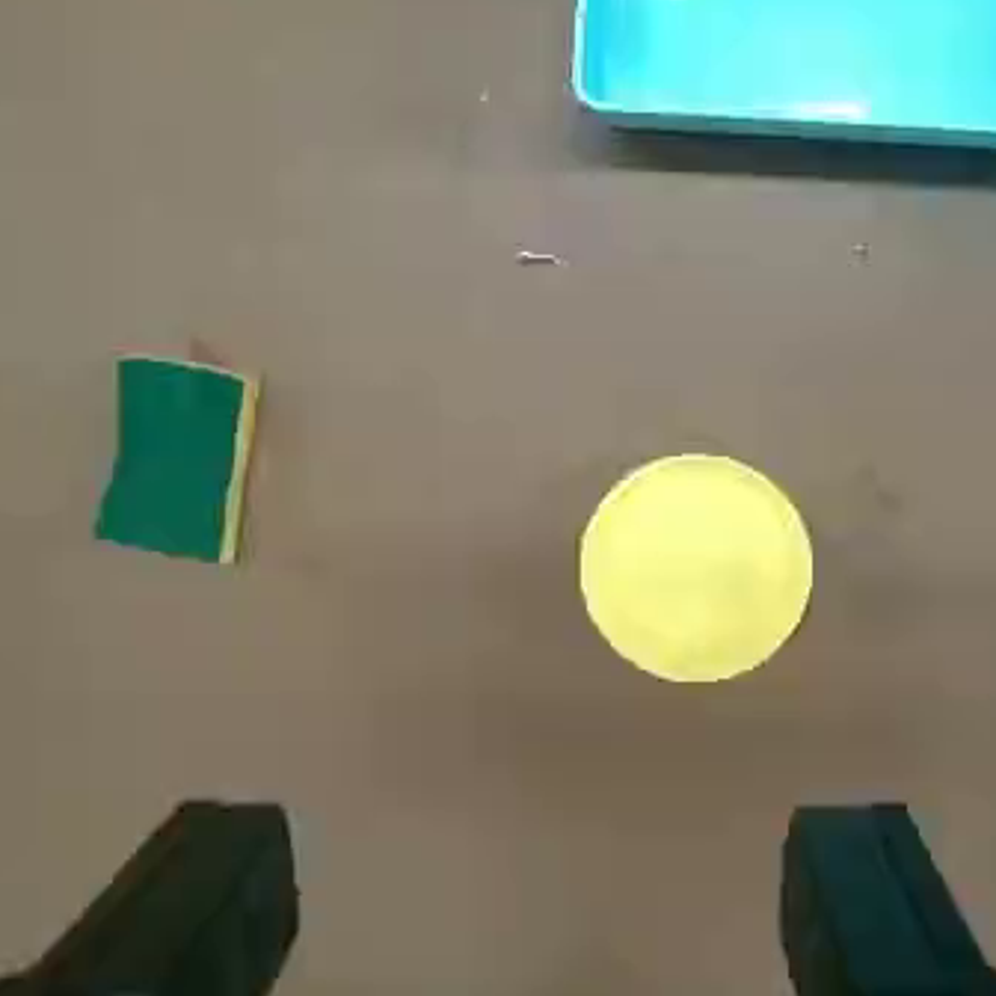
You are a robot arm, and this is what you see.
For my lab report, what is the width of the sponge at (185, 413)?
Answer: around 73 millimetres
What's the overall length of the sponge at (185, 413)?
Answer: around 105 millimetres
Ignore everything else; how wide is the small yellow bowl at (692, 552)?
Answer: around 119 millimetres
How much distance separates the camera from the sponge at (185, 413)?
Answer: around 619 millimetres
